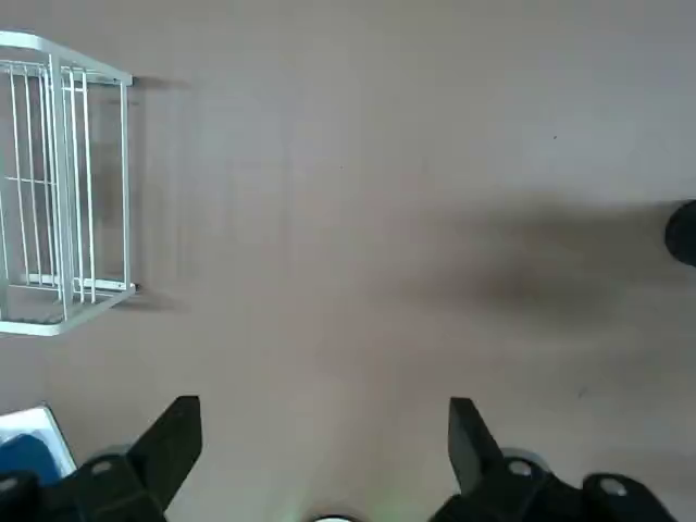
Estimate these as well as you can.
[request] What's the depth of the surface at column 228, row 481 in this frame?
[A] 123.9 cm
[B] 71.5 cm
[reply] B
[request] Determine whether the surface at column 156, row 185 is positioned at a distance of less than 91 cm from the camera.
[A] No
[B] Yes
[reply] B
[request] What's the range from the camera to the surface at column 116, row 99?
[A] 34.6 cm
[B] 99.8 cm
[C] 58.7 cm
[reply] C
